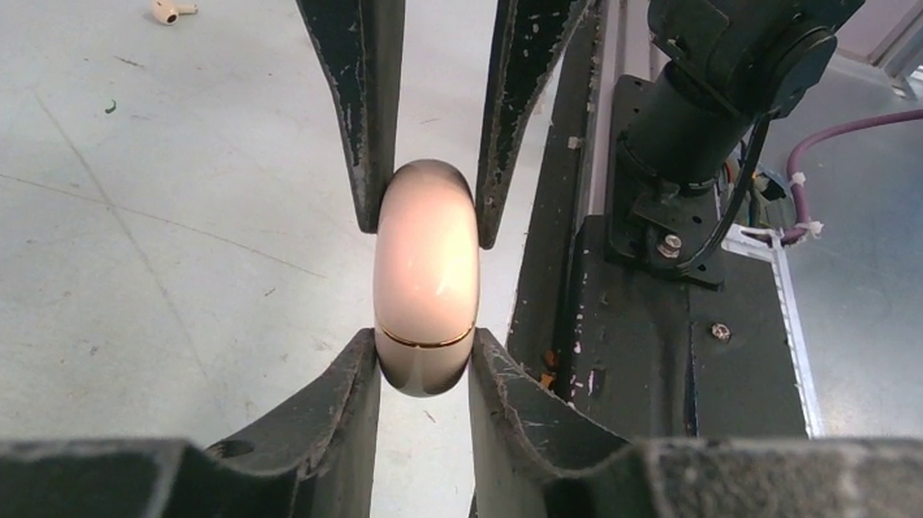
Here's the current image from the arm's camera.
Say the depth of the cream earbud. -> 380 millimeters.
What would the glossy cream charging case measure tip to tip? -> 53 millimeters.
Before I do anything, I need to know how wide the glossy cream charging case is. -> 22 millimeters.
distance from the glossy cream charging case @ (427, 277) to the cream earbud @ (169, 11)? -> 370 millimeters.
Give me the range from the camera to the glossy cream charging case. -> 111 millimeters.
